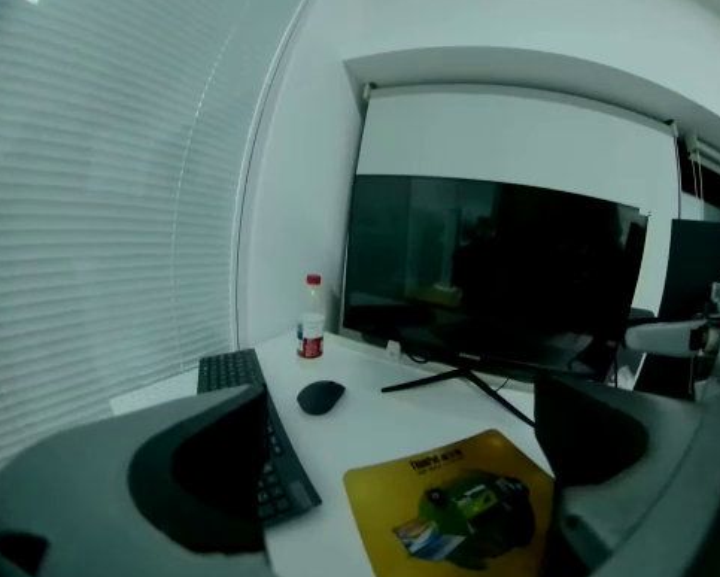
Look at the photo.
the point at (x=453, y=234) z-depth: 387 millimeters
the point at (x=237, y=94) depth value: 425 millimeters
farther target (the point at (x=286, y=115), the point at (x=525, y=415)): the point at (x=286, y=115)
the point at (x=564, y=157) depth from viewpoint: 478 millimeters
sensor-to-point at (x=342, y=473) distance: 267 millimeters
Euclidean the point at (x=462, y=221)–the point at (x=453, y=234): 30 millimeters
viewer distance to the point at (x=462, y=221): 374 millimeters
